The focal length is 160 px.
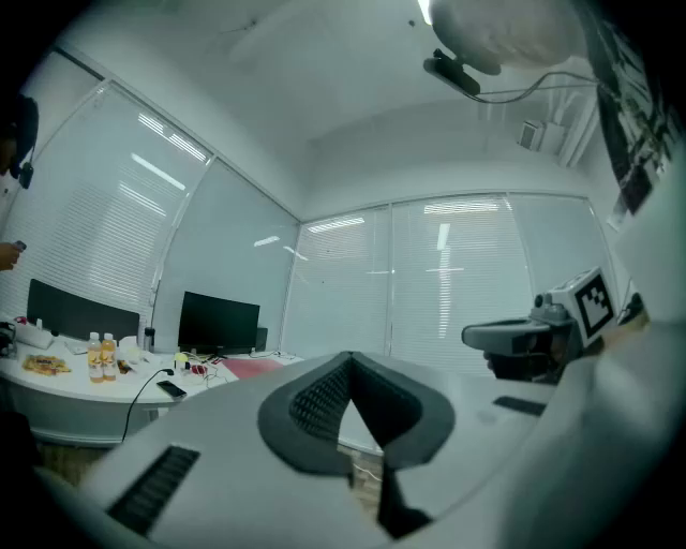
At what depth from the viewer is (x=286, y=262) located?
1.894 metres

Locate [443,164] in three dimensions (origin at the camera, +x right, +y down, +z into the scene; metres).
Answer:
(1.140, -1.269, 1.491)

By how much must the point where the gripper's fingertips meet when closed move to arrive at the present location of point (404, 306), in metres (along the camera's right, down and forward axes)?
(0.497, 0.218, 1.192)

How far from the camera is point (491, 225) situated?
1136mm

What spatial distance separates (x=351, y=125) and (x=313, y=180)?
3.546 feet

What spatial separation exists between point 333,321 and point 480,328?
1.449 metres

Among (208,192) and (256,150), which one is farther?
(256,150)

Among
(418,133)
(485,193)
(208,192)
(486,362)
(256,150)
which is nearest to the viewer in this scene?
(486,362)

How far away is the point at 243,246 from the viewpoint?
1.389 m

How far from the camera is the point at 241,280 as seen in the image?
4.466 feet

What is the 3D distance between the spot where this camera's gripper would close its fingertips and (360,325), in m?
1.368

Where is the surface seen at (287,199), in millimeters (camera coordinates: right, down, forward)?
(-734, -957, 1919)

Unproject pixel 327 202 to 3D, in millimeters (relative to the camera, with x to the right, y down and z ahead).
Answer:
(-232, -970, 2066)

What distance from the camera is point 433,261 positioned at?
4.264 feet

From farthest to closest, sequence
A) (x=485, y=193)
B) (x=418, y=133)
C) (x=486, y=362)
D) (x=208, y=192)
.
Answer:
(x=418, y=133), (x=485, y=193), (x=208, y=192), (x=486, y=362)

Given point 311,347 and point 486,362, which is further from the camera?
point 311,347

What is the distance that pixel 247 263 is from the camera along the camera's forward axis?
141.8 centimetres

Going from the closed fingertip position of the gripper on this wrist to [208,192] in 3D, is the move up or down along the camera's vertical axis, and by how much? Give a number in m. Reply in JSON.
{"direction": "up", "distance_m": 0.744}

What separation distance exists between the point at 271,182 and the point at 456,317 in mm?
2313

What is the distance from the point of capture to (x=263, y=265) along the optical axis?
1587 mm

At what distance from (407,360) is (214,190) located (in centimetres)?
217.4

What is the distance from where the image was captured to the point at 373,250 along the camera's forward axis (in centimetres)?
156.5

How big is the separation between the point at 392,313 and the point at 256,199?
1.758 m

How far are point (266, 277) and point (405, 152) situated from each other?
2.304 metres

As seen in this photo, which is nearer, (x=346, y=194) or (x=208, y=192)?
(x=208, y=192)

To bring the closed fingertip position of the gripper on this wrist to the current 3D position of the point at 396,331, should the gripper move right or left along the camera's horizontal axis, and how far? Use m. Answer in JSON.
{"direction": "right", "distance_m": 0.420}

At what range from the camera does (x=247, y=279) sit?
1412mm
